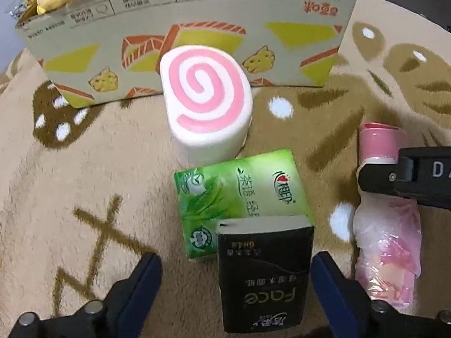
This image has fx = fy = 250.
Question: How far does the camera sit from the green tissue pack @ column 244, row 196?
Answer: Depth: 14.0 cm.

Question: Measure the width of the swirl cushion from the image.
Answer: That'd be about 5.0 cm.

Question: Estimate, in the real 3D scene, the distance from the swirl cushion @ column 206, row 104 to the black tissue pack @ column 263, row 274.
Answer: roughly 9.5 cm

